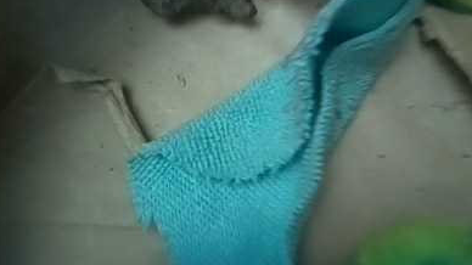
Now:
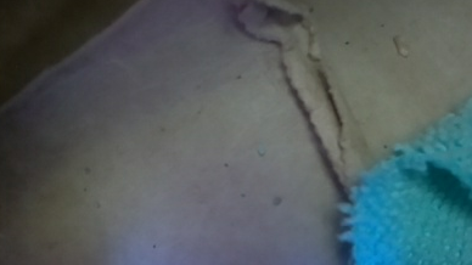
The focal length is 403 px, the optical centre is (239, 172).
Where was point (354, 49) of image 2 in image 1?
[154, 84]
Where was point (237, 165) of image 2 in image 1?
[93, 154]
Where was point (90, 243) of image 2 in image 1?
[22, 199]
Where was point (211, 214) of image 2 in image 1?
[80, 180]
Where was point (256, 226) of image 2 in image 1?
[103, 186]
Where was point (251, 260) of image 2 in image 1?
[101, 204]
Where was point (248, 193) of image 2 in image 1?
[99, 168]
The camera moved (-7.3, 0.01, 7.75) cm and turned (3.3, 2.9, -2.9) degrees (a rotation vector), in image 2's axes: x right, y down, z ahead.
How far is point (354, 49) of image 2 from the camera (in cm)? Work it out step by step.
In image 1: (154, 84)
Lens distortion: small
With the camera's turn undone = (154, 84) rotated by (-3.3, -2.9, 2.9) degrees = (138, 102)
Shift in x = 138 − 354 = -216 px
Pixels from centre = 138 − 239 = -101 px
Depth = (focal length × move right − pixels from centre × move ahead) ÷ shift = (403 × (-7.3) − (-101) × 7.75) ÷ (-216) = (-2941.9 − (-782.75)) ÷ (-216) = -2159.15 ÷ (-216) = 10.0 cm
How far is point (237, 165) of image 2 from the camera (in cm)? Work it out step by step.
In image 1: (93, 154)
Lens distortion: small
With the camera's turn undone = (93, 154) rotated by (-3.3, -2.9, 2.9) degrees = (70, 169)
Shift in x = 70 − 237 = -167 px
Pixels from centre = 70 − 239 = -169 px
Depth = (focal length × move right − pixels from centre × move ahead) ÷ shift = (403 × (-7.3) − (-169) × 7.75) ÷ (-167) = (-2941.9 − (-1309.75)) ÷ (-167) = -1632.15 ÷ (-167) = 9.8 cm
